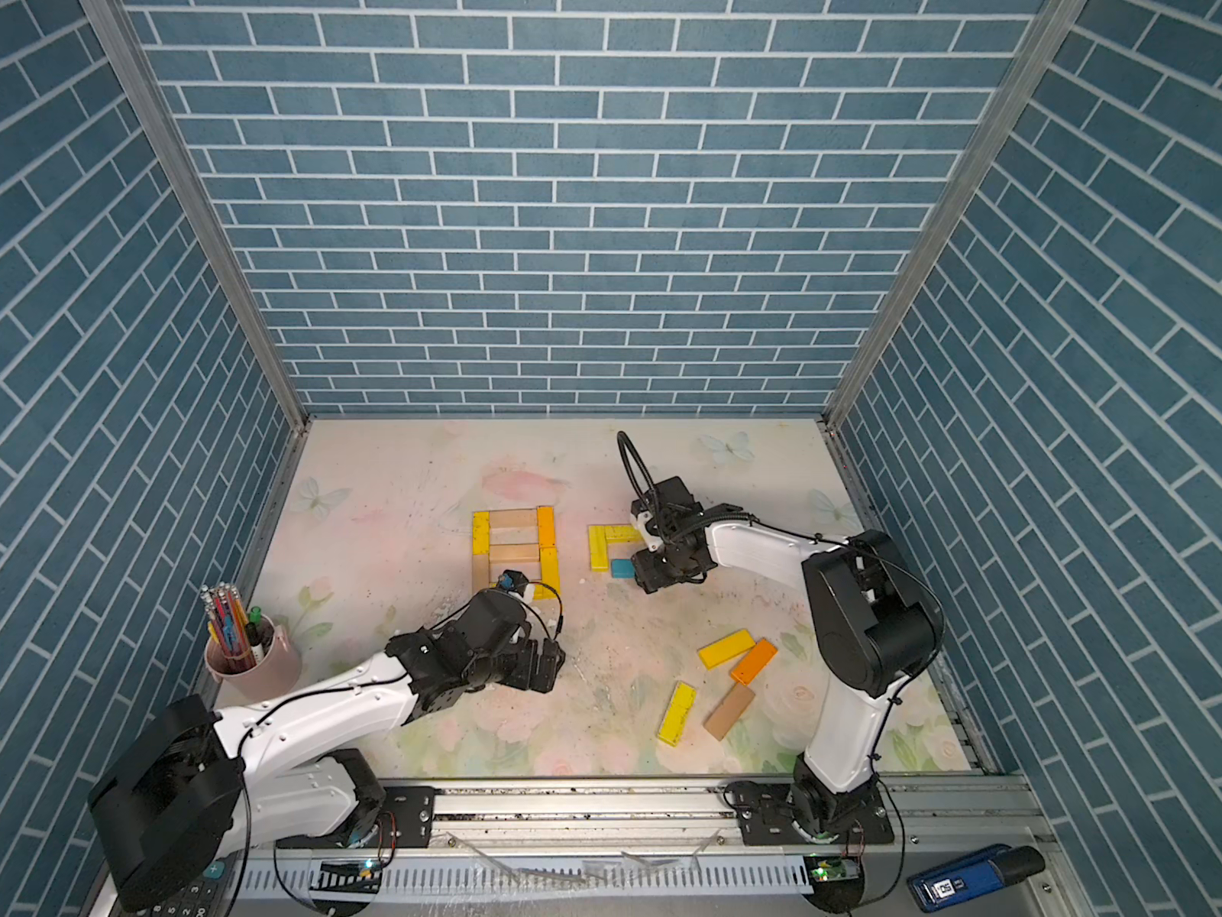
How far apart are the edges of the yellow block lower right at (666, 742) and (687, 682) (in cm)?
9.0
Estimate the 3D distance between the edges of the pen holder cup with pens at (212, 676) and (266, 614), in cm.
10.7
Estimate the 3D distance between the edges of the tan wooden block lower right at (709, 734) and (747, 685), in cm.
9.5
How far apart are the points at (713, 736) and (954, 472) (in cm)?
57.7
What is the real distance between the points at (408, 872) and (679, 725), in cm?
41.0
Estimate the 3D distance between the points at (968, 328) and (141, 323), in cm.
123.5
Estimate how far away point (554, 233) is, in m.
0.949
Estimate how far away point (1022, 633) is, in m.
0.789
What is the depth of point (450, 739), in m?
0.821
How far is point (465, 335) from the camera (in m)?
1.106
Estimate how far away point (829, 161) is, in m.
0.861
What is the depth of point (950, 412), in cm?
91.6
